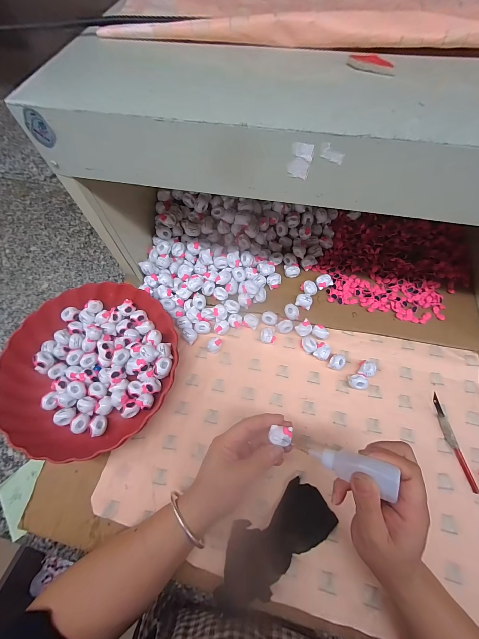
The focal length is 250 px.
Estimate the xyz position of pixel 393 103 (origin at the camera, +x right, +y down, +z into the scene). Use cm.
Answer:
(11.8, -16.6, 19.3)

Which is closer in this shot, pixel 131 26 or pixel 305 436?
pixel 131 26

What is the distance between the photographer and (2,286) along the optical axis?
46.5cm

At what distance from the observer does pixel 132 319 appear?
395 mm

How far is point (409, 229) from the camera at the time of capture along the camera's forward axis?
0.468 meters

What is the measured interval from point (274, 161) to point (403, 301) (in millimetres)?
326

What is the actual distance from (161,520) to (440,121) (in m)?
0.421

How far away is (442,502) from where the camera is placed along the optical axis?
12.13 inches

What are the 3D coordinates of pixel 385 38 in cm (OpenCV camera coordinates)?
(12.8, -24.5, 22.1)

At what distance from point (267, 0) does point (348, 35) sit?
137mm

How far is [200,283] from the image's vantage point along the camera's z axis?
402 mm

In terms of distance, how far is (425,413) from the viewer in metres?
0.351

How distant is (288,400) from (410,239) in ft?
1.204

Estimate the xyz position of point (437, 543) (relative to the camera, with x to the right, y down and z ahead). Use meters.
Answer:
(0.230, 0.259, 0.293)

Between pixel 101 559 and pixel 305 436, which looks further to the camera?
pixel 305 436

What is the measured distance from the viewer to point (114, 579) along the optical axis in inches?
9.62

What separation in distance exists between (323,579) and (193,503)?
7.08 inches

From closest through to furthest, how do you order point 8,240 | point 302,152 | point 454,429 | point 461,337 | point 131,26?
point 302,152, point 131,26, point 454,429, point 461,337, point 8,240

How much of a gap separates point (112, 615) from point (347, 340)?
0.415 m

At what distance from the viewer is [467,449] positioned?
1.084 feet

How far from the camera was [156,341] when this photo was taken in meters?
0.366

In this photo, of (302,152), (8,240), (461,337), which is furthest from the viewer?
(8,240)

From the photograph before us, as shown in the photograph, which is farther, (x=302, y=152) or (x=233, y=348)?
(x=233, y=348)
